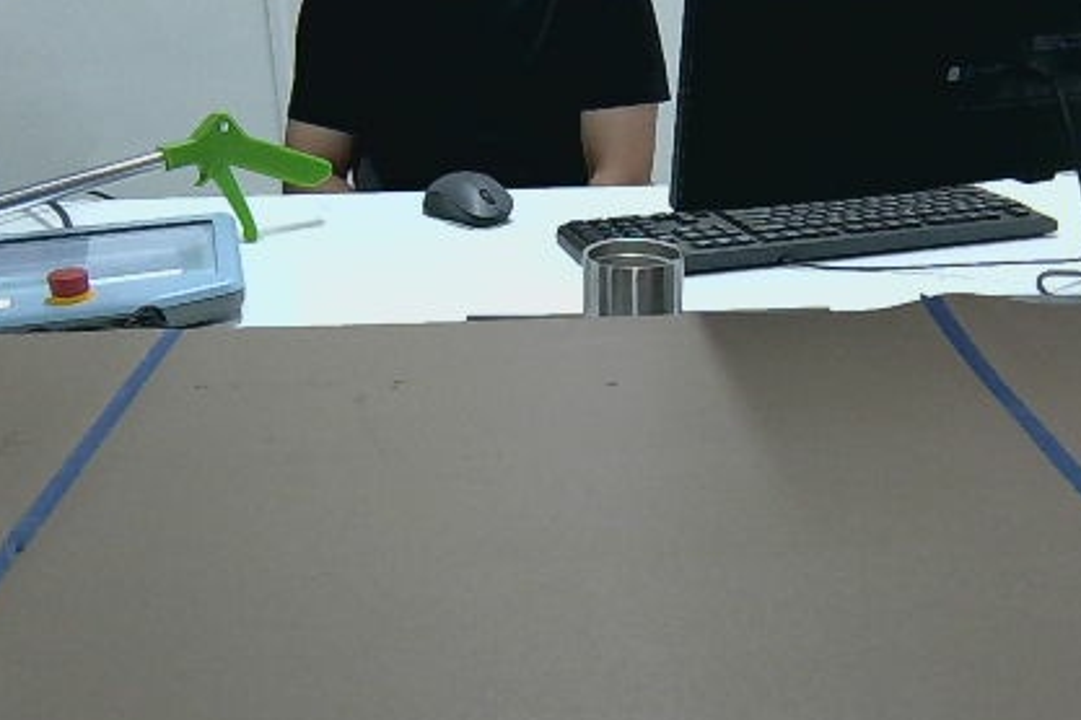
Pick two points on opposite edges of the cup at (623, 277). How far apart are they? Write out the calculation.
Actual size ≈ 5.5 cm
Opposite edges: (584, 277), (683, 277)
Size in the image = 683 - 584 = 99 px
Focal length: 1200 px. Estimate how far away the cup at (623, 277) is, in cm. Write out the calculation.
Depth = focal length * actual size / size in the image = 1200 * 5.5 / 99 = 66.7 cm
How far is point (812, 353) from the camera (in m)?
0.584
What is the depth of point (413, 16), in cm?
148.3
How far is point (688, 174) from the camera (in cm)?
68.2
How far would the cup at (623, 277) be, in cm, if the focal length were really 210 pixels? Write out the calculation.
Depth = focal length * actual size / size in the image = 210 * 5.5 / 99 = 11.7 cm
